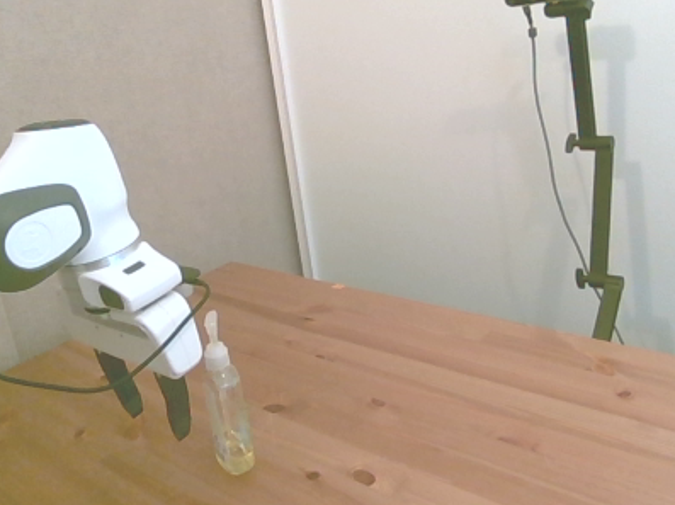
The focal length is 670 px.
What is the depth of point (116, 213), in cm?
64.8
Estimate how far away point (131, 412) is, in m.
0.76
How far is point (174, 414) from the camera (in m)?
0.69
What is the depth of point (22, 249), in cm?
55.6
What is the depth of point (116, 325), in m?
0.68
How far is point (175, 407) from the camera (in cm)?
69.5
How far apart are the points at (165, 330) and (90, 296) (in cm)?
8.1
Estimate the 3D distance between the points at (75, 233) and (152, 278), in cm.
8.2
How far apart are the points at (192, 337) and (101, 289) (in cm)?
9.7
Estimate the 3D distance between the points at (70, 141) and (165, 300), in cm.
17.1
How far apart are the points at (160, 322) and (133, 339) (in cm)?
6.0
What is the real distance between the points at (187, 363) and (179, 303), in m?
0.06
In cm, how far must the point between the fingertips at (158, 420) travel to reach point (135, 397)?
4.4
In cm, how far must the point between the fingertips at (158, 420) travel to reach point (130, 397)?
4.6
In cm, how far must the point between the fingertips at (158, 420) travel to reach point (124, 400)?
4.7
